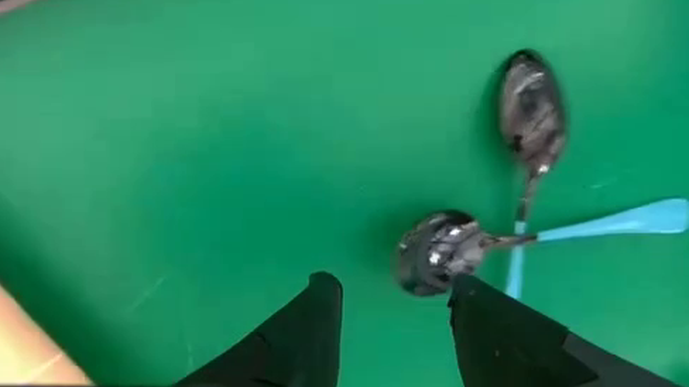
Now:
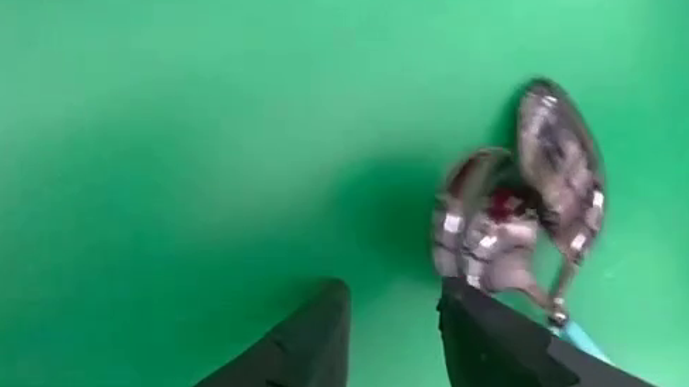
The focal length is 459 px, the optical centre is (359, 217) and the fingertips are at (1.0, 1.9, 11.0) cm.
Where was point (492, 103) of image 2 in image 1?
[476, 90]
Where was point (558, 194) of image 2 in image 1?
[529, 134]
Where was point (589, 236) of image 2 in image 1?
[551, 160]
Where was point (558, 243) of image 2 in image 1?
[527, 167]
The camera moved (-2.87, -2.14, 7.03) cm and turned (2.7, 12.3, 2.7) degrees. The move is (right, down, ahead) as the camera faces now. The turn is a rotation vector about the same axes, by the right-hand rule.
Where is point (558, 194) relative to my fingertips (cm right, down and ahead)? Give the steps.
Same point in image 1: (529, 134)
Lens distortion: small
With the camera's turn undone = (529, 134) rotated by (-2.7, -12.3, -2.7) degrees = (420, 155)
Disparity in x = 420 - 558 = -138 px
Pixels from centre = 420 - 359 = 61 px
Depth = (focal length * move right - pixels from centre * move ahead) / disparity = (459 * (-2.87) - 61 * 7.03) / (-138) = (-1317.33 - 428.83) / (-138) = -1746.16 / (-138) = 12.7 cm
Right of the camera = (x - centre x) * depth / focal length = (558 - 359) * 12.7 / 459 = 5.5 cm
Down from the camera = (y - centre y) * depth / focal length = (194 - 217) * 12.7 / 459 = -0.6 cm
From the fingertips = (right, down, depth) - fingertips = (5.5, -0.6, 12.7) - (1.0, 1.9, 11.0) = (4.5, -2.5, 1.7) cm
Between the fingers? no
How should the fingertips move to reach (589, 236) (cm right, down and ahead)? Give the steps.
Same point in image 1: (551, 160)
Lens distortion: small
With the camera's turn undone = (551, 160) rotated by (-2.7, -12.3, -2.7) degrees = (440, 179)
Disparity in x = 440 - 589 = -149 px
Pixels from centre = 440 - 359 = 81 px
Depth = (focal length * move right - pixels from centre * move ahead) / disparity = (459 * (-2.87) - 81 * 7.03) / (-149) = (-1317.33 - 569.43) / (-149) = -1886.76 / (-149) = 12.7 cm
Right of the camera = (x - centre x) * depth / focal length = (589 - 359) * 12.7 / 459 = 6.4 cm
Down from the camera = (y - centre y) * depth / focal length = (236 - 217) * 12.7 / 459 = 0.5 cm
From the fingertips = (right, down, depth) - fingertips = (6.4, 0.5, 12.7) - (1.0, 1.9, 11.0) = (5.4, -1.4, 1.7) cm
Between the fingers? no
